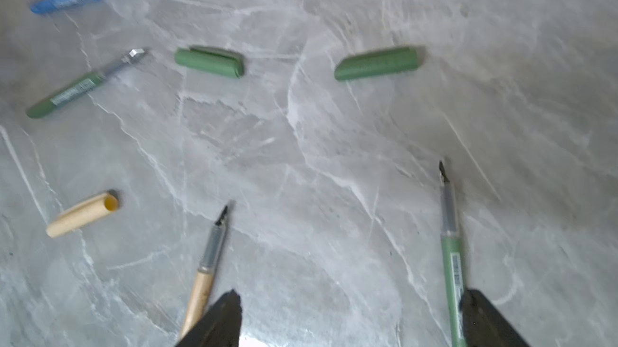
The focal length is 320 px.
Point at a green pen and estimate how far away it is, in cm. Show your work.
Pixel: (90, 79)
Endpoints: (27, 116), (145, 49)
Apparent size = sqrt((145 - 27)^2 + (116 - 49)^2) = 136 px
Actual size ≈ 12.5 cm
Distance = focal length * actual size / apparent size = 320 * 12.5 / 136 = 29.4 cm
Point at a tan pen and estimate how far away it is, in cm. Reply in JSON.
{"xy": [217, 234], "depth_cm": 22.6}
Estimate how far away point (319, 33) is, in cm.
24.6
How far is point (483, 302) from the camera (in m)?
0.085
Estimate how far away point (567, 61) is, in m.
0.205
